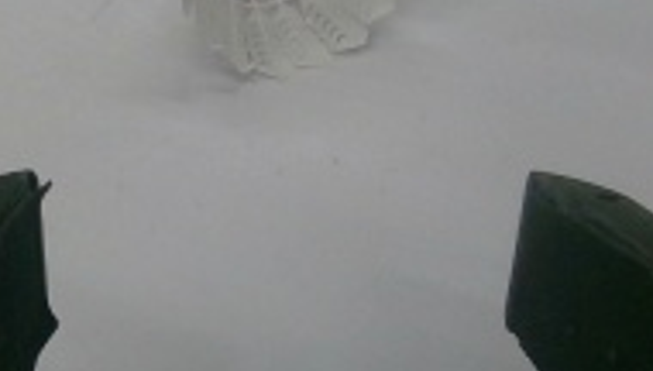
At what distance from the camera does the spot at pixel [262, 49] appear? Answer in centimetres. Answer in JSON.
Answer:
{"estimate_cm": 21.3}
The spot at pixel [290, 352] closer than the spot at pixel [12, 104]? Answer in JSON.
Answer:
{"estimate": true}
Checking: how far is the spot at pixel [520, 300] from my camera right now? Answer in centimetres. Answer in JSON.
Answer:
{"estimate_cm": 10.1}
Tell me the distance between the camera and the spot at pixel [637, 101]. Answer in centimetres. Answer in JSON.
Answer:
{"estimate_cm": 19.8}
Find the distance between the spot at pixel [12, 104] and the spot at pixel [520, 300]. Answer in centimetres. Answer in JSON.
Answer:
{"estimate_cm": 16.4}
